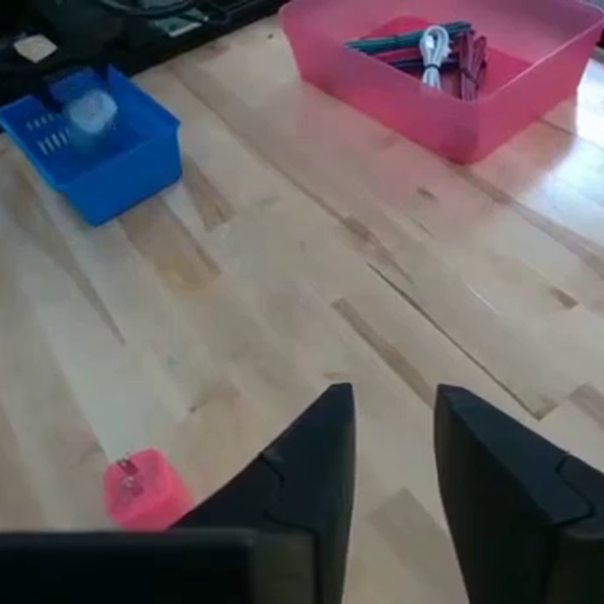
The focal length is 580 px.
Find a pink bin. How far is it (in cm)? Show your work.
Position in the image: (542, 32)
Endpoints: (310, 81), (578, 81)
Size in pixels = 578 - 310 = 268 px
Actual size ≈ 25.2 cm
Depth = focal length · actual size / size in pixels = 580 · 25.2 / 268 = 54.5 cm
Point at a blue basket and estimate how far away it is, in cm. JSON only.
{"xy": [110, 174], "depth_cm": 46.1}
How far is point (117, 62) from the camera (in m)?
0.621
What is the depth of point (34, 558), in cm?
3.3
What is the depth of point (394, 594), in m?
0.298
